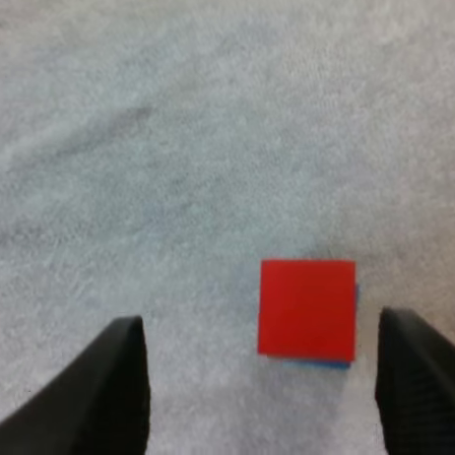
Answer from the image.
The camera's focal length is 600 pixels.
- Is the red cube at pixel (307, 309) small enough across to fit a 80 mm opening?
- Yes
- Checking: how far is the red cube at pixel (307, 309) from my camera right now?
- 242 mm
